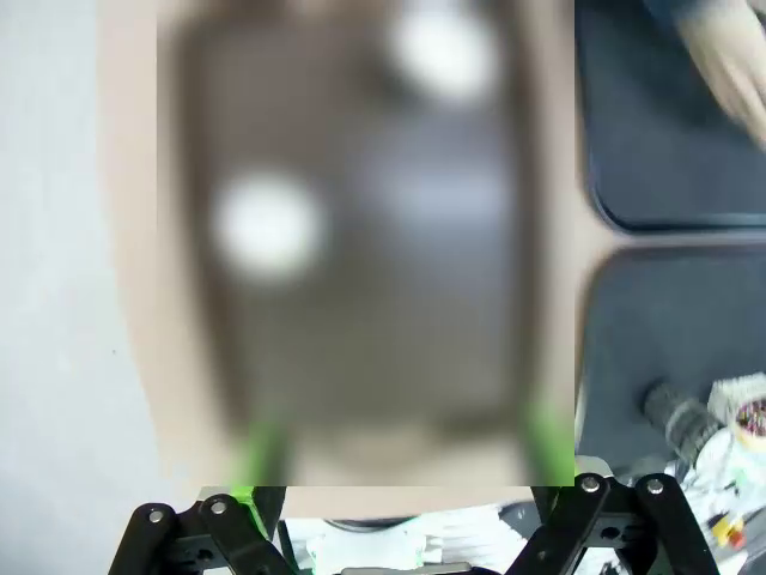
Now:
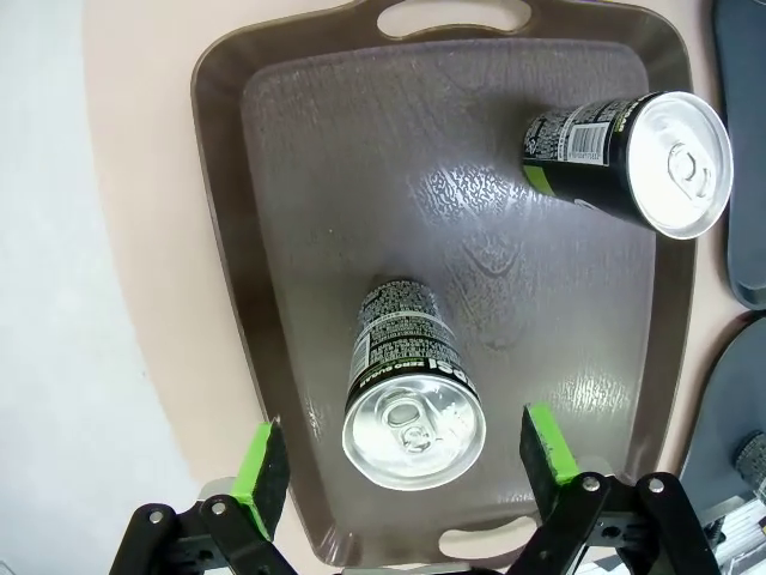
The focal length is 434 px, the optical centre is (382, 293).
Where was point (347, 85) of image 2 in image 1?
[274, 47]
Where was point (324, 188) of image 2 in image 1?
[252, 116]
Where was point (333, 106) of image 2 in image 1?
[263, 60]
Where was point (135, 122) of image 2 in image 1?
[130, 70]
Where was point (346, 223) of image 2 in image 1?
[265, 140]
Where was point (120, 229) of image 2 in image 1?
[108, 145]
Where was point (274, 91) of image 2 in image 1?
[225, 51]
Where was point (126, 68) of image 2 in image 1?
[129, 33]
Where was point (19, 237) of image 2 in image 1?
[30, 154]
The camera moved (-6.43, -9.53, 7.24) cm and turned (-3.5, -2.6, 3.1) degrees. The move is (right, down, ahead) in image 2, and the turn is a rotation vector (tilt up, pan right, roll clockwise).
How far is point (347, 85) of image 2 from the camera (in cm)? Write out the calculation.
Same point in image 1: (274, 47)
Lens distortion: too large to triangulate
Depth by eye ≈ 21.8 cm
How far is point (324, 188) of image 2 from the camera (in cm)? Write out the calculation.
Same point in image 1: (252, 116)
Lens distortion: too large to triangulate
Depth by eye ≈ 23.7 cm
